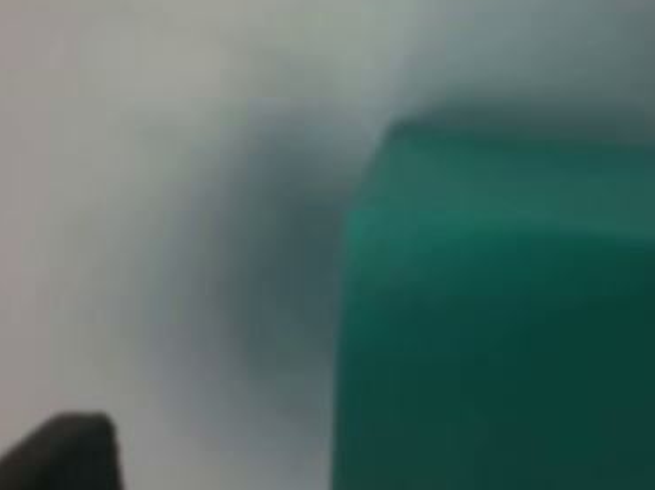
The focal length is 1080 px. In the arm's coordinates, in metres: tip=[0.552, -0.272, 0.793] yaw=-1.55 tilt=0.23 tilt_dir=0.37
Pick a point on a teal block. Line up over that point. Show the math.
Teal block: pixel (533, 359)
Going straight down, the gripper lands at: (472, 451)
Offset right in the image ≈ 0.006 m
Offset up in the image ≈ 0.015 m
Image right, in the arm's axes = (cos(yaw), sin(yaw)) = (cos(-1.55), sin(-1.55)) = (0.021, -1.000)
Image up, in the arm's axes = (-sin(yaw), cos(yaw)) = (1.000, 0.021)
Move = offset right × image right + offset up × image up = 0.006 × (0.021, -1.000) + 0.015 × (1.000, 0.021) = (0.015, -0.006) m
Goal = tip + move = (0.552, -0.272) + (0.015, -0.006) = (0.567, -0.278) m
Length of the move = √(0.015² + (-0.006)²) = 0.016 m
Lined up to begin with (within 0.02 m)? 0.016 < 0.02, so yes
